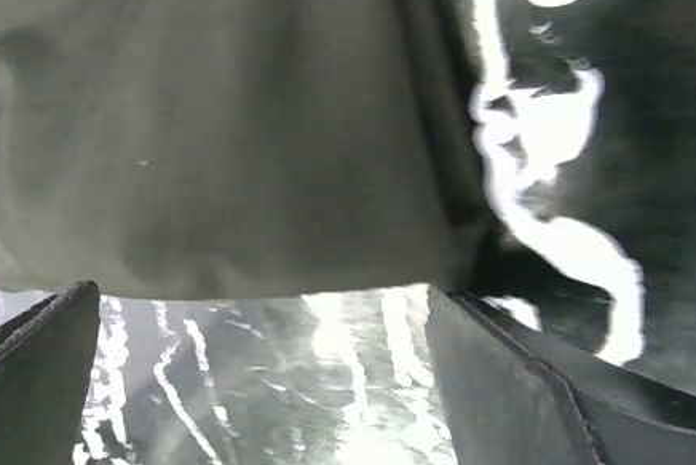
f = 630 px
Input: From the wrist camera view, how far is the fabric seen at (x=176, y=80) from the fingertips? Tell me briefly.
Output: Looks like 5.7 cm.
